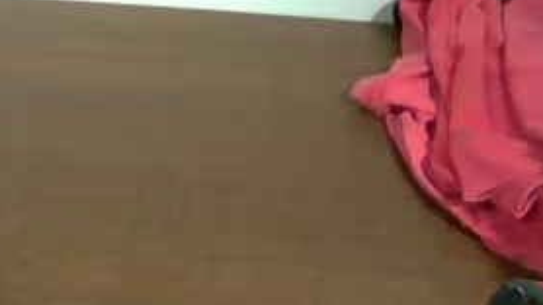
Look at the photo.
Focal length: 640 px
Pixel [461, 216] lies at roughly 0.394 metres from the camera.
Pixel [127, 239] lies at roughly 0.352 metres from the camera.
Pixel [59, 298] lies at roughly 0.309 metres from the camera.
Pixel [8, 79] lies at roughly 0.483 metres from the camera.
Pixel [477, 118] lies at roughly 0.428 metres from the camera.
